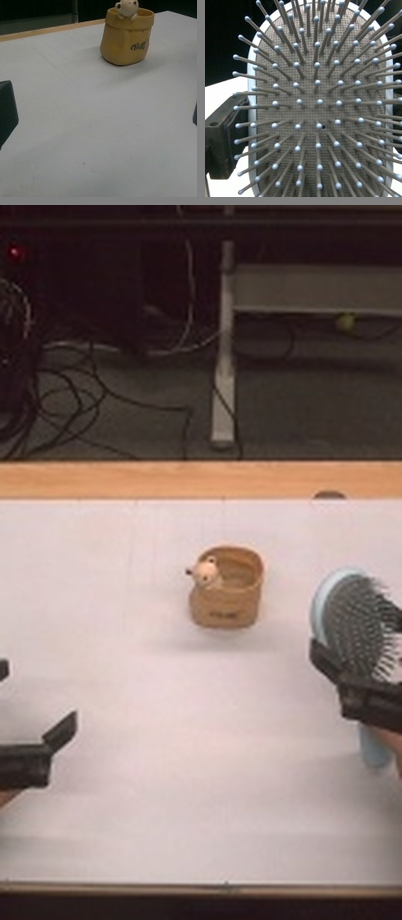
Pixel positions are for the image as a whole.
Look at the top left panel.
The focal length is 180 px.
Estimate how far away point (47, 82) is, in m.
0.252
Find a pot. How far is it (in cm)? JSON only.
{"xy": [128, 36], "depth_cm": 26.9}
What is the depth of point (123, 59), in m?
0.287
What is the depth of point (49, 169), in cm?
14.8
